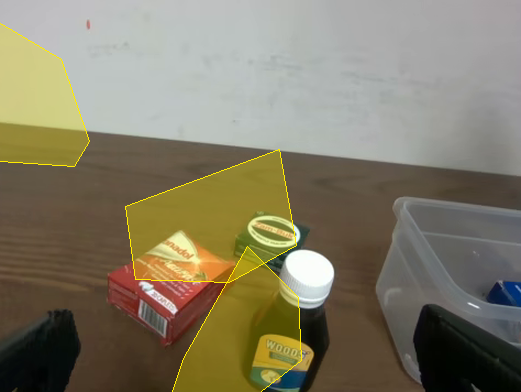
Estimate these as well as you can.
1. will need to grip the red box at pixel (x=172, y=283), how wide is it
Approximately 0.083 m.
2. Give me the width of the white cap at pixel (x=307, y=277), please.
Approximately 0.028 m.
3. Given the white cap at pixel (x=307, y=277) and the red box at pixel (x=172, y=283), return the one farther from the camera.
The red box.
